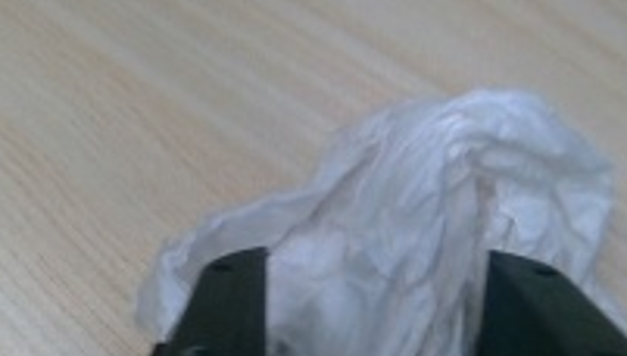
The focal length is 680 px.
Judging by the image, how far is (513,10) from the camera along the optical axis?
148 mm

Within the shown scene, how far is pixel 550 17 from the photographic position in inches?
5.81

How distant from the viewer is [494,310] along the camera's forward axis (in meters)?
0.087

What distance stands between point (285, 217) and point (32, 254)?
0.051m

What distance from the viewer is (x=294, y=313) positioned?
0.303 feet

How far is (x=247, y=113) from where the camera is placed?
0.136m

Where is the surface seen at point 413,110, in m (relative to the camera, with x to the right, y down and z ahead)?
(0.016, -0.011, 0.112)

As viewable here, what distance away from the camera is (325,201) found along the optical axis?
103 millimetres

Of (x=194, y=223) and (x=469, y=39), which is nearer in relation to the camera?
(x=194, y=223)

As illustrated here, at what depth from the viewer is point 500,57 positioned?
5.62 inches

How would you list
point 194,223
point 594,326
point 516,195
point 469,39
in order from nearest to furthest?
1. point 594,326
2. point 516,195
3. point 194,223
4. point 469,39

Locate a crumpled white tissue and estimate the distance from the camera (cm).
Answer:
(428, 285), 9.3 cm

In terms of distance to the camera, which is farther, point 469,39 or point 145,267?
point 469,39

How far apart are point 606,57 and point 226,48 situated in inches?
3.08

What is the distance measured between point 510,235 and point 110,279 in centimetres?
6.9

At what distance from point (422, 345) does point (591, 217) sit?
0.038 metres

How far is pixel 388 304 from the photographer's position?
9.2 centimetres

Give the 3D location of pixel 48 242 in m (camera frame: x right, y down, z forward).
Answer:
(-0.049, 0.012, 0.123)
